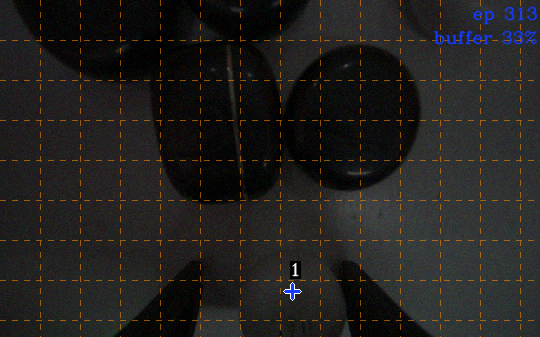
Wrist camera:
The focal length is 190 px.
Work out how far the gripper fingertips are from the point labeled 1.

approx. 1.9 centimeters

